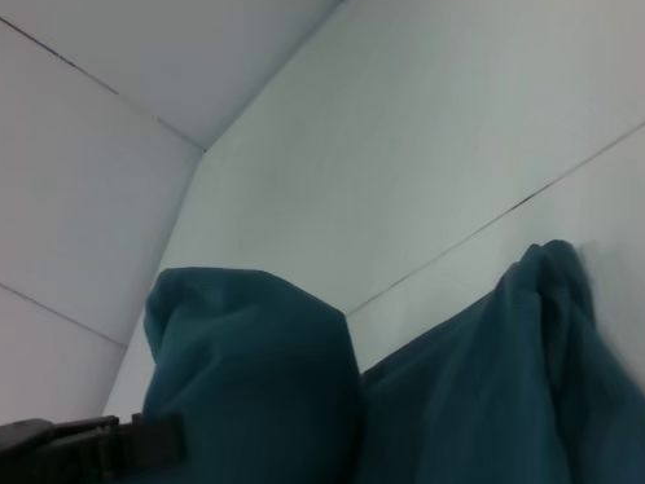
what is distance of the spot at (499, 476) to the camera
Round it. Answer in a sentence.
The spot at (499, 476) is at a depth of 35 centimetres.
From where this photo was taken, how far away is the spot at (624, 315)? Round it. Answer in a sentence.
The spot at (624, 315) sits 34 centimetres from the camera.
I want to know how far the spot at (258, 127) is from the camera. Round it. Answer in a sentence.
The spot at (258, 127) sits 109 centimetres from the camera.
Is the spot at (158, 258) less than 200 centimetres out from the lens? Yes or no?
Yes
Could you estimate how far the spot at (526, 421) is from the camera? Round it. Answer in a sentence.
Along the camera's viewing axis, the spot at (526, 421) is 35 centimetres out.
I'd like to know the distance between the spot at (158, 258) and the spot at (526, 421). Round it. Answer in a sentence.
The distance of the spot at (158, 258) from the spot at (526, 421) is about 89 centimetres.
